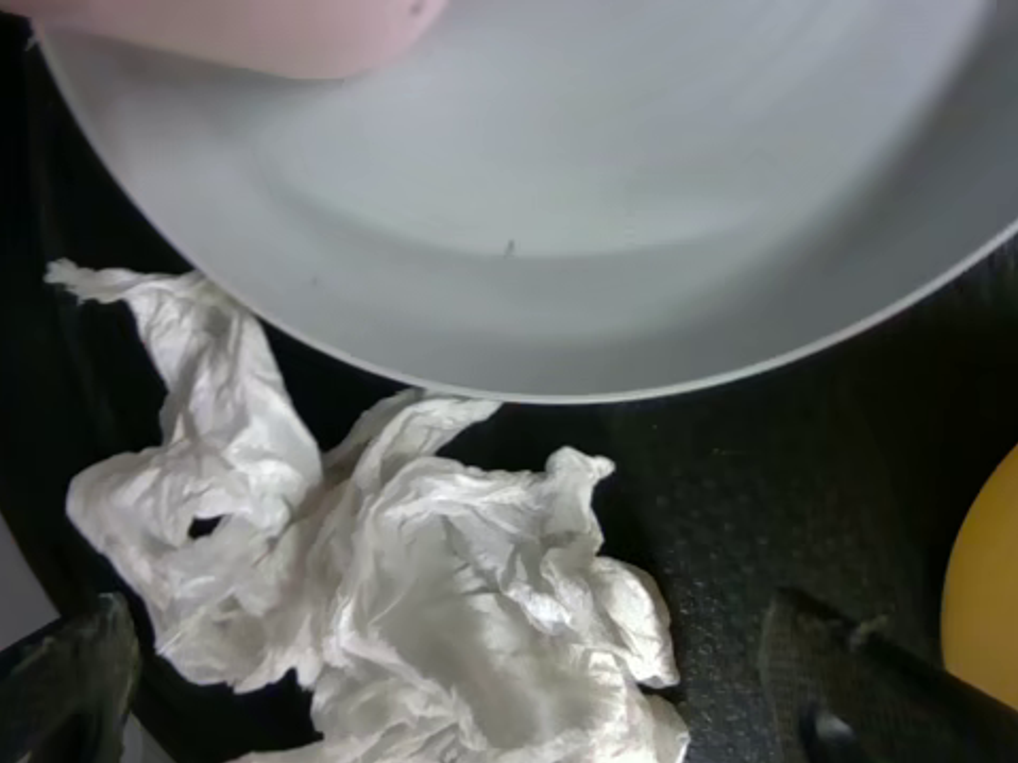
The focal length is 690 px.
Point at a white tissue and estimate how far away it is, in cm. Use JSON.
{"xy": [398, 572], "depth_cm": 11.9}
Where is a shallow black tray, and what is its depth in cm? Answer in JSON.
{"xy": [800, 479], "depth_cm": 12.9}
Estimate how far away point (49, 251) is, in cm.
15.2
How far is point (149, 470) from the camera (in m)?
0.125
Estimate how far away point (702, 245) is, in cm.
12.2
